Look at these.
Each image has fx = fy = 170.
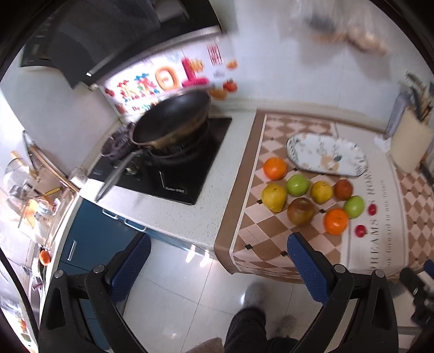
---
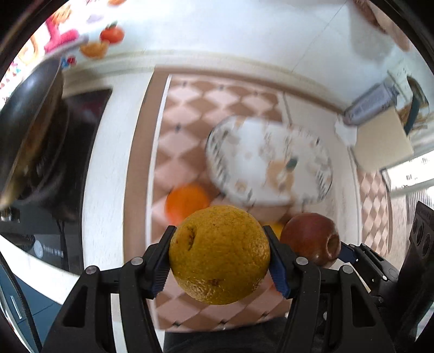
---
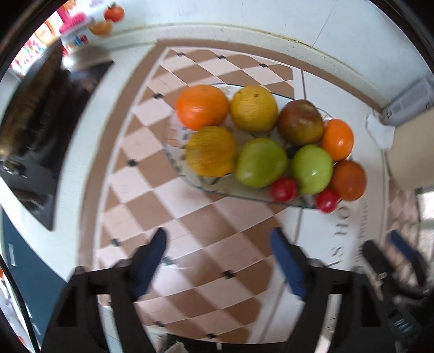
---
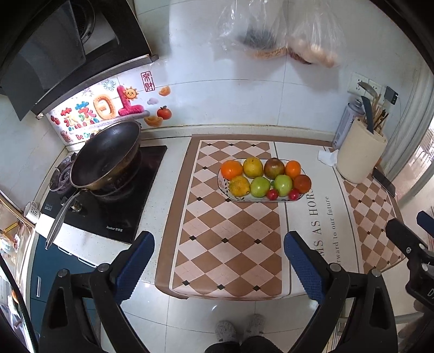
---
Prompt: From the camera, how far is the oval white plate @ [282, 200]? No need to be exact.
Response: The oval white plate @ [282, 200] appears at a camera distance of 439 millimeters.

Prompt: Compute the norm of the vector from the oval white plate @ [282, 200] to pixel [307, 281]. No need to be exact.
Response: Between the oval white plate @ [282, 200] and pixel [307, 281], the distance is 388 millimeters.

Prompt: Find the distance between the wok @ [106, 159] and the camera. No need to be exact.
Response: The range from the camera to the wok @ [106, 159] is 529 millimeters.

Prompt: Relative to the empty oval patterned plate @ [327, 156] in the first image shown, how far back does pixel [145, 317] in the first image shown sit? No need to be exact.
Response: Taking the empty oval patterned plate @ [327, 156] in the first image shown as the reference, pixel [145, 317] in the first image shown is farther away by 482 millimeters.

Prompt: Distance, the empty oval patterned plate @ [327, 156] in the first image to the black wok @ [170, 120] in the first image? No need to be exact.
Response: The distance separating the empty oval patterned plate @ [327, 156] in the first image and the black wok @ [170, 120] in the first image is roughly 568 millimeters.

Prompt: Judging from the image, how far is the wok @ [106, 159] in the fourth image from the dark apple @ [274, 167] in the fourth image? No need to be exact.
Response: The dark apple @ [274, 167] in the fourth image lies at a distance from the wok @ [106, 159] in the fourth image of about 594 millimeters.

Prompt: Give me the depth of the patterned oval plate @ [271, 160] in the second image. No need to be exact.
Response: The patterned oval plate @ [271, 160] in the second image has a depth from the camera of 304 millimeters.

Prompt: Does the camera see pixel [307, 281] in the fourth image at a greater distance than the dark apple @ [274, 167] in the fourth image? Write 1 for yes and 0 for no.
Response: 0

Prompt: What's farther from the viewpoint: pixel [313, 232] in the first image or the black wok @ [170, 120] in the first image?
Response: Between pixel [313, 232] in the first image and the black wok @ [170, 120] in the first image, the more distant from the lens is the black wok @ [170, 120] in the first image.

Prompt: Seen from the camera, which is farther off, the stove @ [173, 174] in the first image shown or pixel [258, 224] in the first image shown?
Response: Ranking the stove @ [173, 174] in the first image shown and pixel [258, 224] in the first image shown by depth, the farther comes out as the stove @ [173, 174] in the first image shown.

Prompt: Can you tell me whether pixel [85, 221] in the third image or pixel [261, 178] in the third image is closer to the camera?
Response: Depth-wise, of pixel [85, 221] in the third image and pixel [261, 178] in the third image, the nearer is pixel [261, 178] in the third image.

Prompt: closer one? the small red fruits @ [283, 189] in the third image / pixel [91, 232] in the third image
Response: Depth-wise, of the small red fruits @ [283, 189] in the third image and pixel [91, 232] in the third image, the nearer is the small red fruits @ [283, 189] in the third image.

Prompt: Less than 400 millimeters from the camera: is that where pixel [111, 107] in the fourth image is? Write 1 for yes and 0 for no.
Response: 0

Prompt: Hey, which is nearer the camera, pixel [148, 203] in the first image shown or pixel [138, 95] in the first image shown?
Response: Of pixel [148, 203] in the first image shown and pixel [138, 95] in the first image shown, the shallower in depth is pixel [148, 203] in the first image shown.

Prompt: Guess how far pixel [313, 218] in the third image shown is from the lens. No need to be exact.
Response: Along the camera's viewing axis, pixel [313, 218] in the third image shown is 207 millimeters out.

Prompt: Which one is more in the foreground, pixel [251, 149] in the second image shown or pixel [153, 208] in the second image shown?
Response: For pixel [251, 149] in the second image shown versus pixel [153, 208] in the second image shown, closer to the camera is pixel [153, 208] in the second image shown.

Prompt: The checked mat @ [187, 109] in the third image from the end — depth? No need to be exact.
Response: The distance from the camera to the checked mat @ [187, 109] in the third image from the end is 304 millimeters.

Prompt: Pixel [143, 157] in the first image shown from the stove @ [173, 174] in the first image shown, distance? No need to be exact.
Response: Straight-line distance, pixel [143, 157] in the first image shown to the stove @ [173, 174] in the first image shown: 198 millimeters.

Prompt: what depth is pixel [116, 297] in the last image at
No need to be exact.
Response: From where the picture was taken, pixel [116, 297] in the last image is about 57 millimeters away.

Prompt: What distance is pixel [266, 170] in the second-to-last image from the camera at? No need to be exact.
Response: The range from the camera to pixel [266, 170] in the second-to-last image is 164 millimeters.

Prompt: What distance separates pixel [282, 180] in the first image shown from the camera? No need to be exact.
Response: In camera coordinates, pixel [282, 180] in the first image shown has a depth of 420 millimeters.

